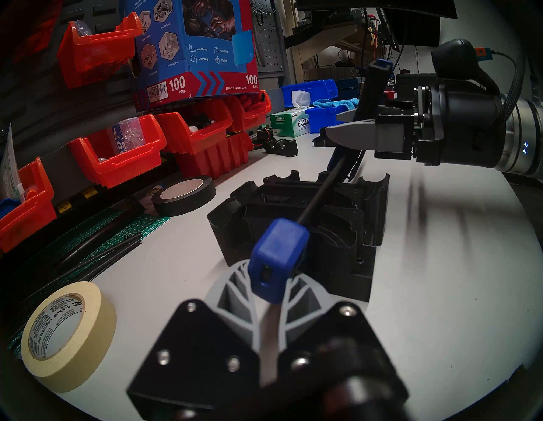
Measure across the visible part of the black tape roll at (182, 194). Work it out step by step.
Actual span ≈ 10.4 cm
Edges: (154, 206), (214, 186)
Apparent span = sqrt((214 - 154)^2 + (206 - 186)^2) = 63 px
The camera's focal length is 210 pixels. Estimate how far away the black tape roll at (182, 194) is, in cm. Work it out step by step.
Distance from the camera = focal length * actual span / apparent span = 210 * 10.4 / 63 = 34.7 cm
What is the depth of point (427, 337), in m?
0.107
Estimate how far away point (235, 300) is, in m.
0.089
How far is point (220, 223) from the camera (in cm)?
16.2
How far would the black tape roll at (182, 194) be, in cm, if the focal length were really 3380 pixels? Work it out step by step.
Distance from the camera = focal length * actual span / apparent span = 3380 * 10.4 / 63 = 558.0 cm
